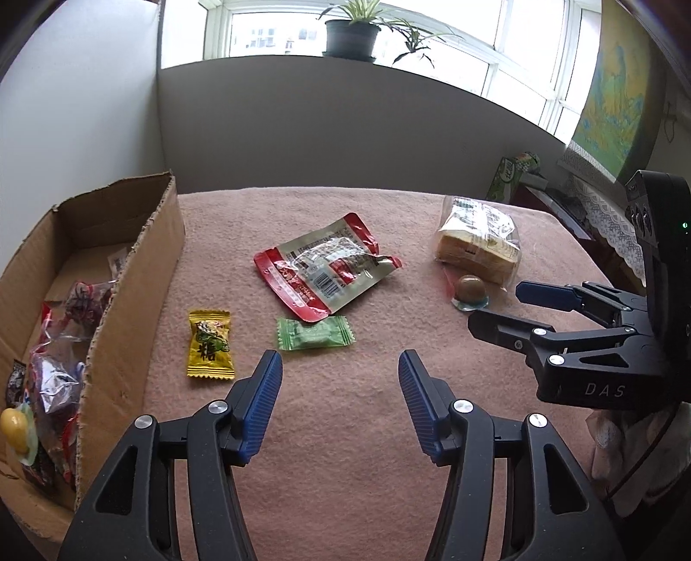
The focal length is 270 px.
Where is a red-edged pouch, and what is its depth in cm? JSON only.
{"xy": [322, 269], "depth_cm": 19.5}
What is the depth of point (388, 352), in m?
0.16
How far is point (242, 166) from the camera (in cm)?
64.0
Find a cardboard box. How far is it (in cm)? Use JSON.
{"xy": [145, 203], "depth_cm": 18.2}
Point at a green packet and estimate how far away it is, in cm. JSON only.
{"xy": [332, 332], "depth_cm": 16.7}
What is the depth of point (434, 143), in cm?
70.2
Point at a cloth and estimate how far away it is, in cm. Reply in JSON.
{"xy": [341, 482], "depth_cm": 10.4}
